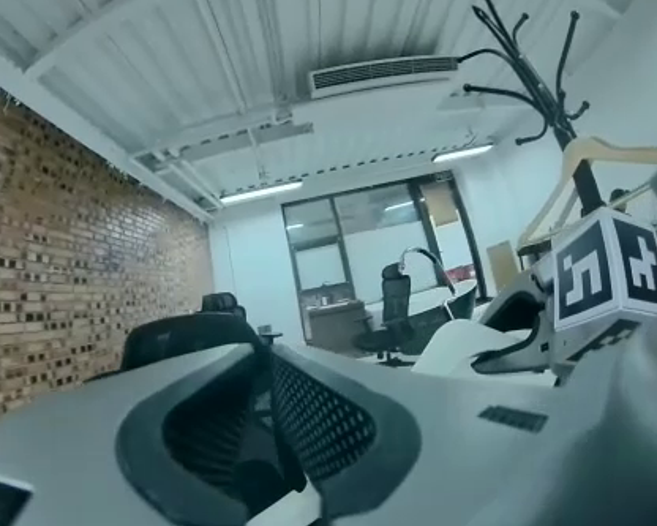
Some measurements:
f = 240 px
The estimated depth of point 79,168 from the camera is 67.0 in.
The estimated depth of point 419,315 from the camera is 178.0 in.
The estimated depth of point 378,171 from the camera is 251.5 in.
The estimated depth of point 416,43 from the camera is 101.6 in.
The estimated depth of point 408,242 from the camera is 271.4 in.
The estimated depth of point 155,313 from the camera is 124.2 in.
